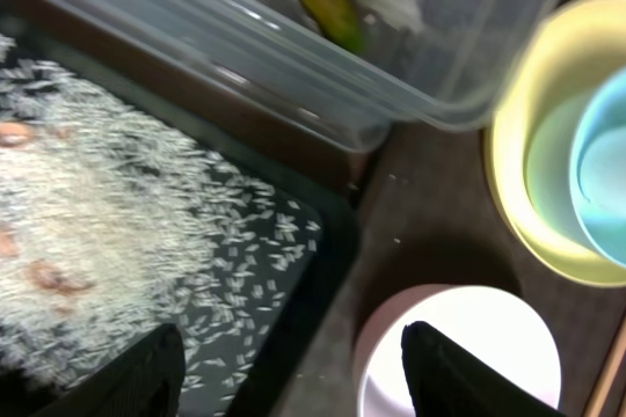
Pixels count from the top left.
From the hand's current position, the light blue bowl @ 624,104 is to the right.
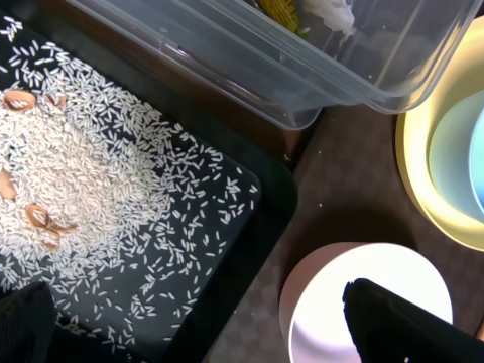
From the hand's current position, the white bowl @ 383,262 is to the right.
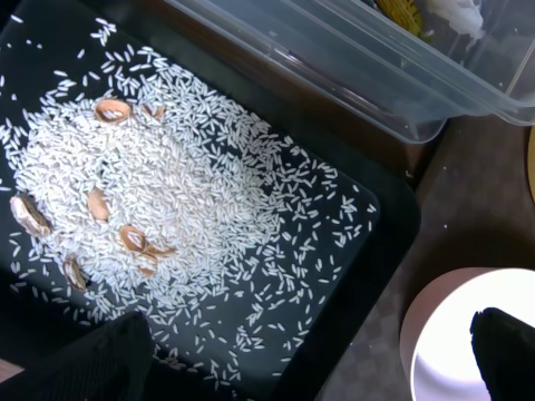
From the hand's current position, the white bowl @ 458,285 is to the right.
